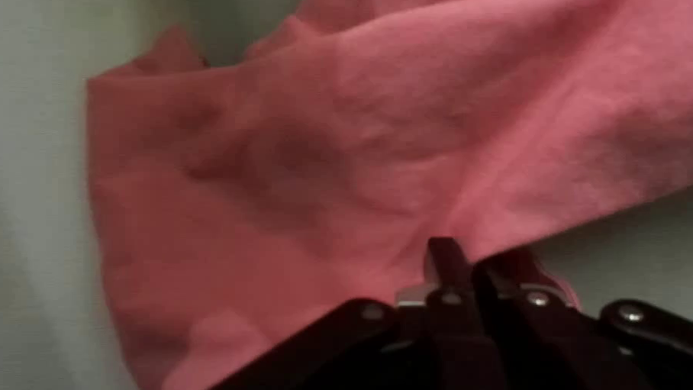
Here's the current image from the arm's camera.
**Question:** Where along the depth axis is pixel column 27, row 269, counting from the camera?
**Answer:** Somewhere near 129 mm.

**Question:** Any idea how far pixel column 0, row 307 is from pixel column 478, row 121?
**Answer:** Straight line: 127 mm.

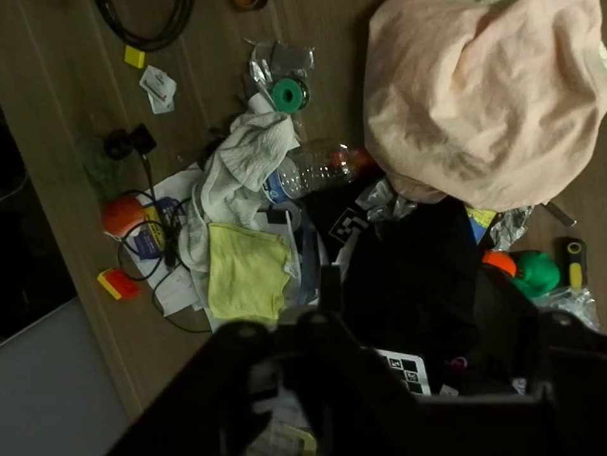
**Question:** Where along the depth axis is pixel column 212, row 389, counting from the camera?
**Answer:** Somewhere near 97 mm.

**Question:** Any idea how far pixel column 559, row 235 is from pixel column 212, row 389?
**Answer:** Straight line: 643 mm.

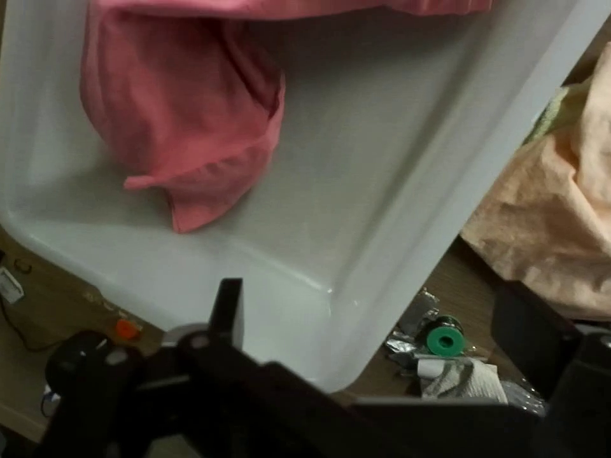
**Question:** Where along the depth axis is pixel column 115, row 89, counting from the camera?
**Answer:** Somewhere near 258 mm.

**Question:** Any idea how far pixel column 471, row 102 is from pixel column 279, row 277?
**Answer:** Straight line: 188 mm.

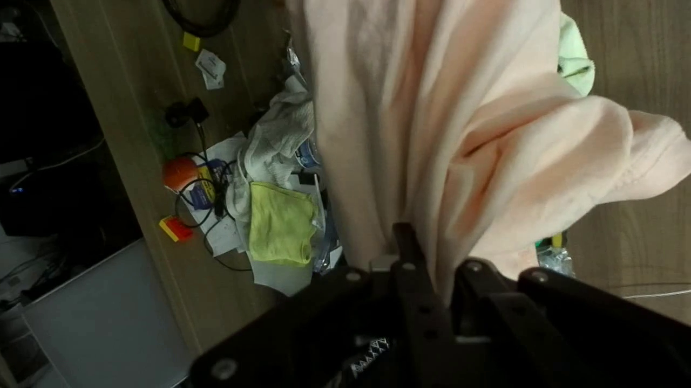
**Question:** Where along the depth axis is pixel column 93, row 56, counting from the camera?
**Answer:** Somewhere near 951 mm.

**Question:** Any idea how far pixel column 93, row 56 is from pixel column 8, row 269?
**Answer:** Straight line: 2125 mm.

